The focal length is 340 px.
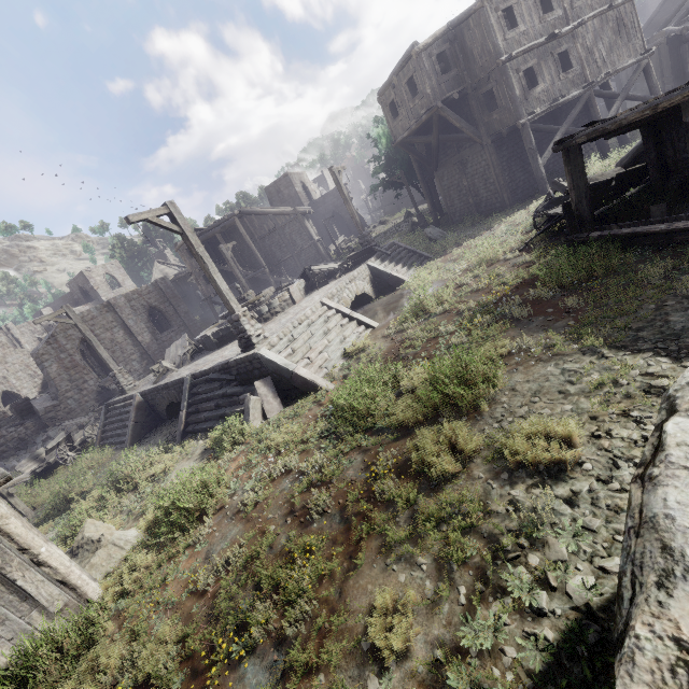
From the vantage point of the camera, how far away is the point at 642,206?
28.2ft

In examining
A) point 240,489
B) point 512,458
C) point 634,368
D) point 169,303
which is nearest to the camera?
point 512,458

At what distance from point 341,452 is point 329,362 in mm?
4284

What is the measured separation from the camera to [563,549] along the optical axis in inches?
123

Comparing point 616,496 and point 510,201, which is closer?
point 616,496

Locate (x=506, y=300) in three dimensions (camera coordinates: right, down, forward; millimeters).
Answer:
(4086, -1100, 8688)

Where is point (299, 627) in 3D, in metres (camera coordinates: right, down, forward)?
(-0.48, 3.04, 3.71)

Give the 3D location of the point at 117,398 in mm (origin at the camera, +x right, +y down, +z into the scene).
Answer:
(-10448, 2507, 15883)

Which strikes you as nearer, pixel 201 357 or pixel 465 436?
pixel 465 436

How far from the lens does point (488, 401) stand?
5570mm

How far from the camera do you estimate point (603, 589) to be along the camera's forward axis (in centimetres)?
278

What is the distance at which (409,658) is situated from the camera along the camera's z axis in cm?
301

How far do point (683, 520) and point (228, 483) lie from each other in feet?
24.2

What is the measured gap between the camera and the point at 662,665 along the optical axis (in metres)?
1.13

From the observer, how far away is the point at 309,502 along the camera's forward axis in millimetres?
5352

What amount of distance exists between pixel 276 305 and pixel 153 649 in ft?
40.0

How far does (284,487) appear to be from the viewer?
620cm

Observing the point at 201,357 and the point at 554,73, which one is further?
the point at 554,73

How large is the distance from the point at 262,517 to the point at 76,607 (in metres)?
3.30

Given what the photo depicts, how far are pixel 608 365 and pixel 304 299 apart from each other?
12.4 metres

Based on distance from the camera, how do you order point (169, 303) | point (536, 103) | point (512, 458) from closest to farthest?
1. point (512, 458)
2. point (536, 103)
3. point (169, 303)

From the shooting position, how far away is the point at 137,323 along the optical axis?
3241 cm

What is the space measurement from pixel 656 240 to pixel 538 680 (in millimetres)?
8643
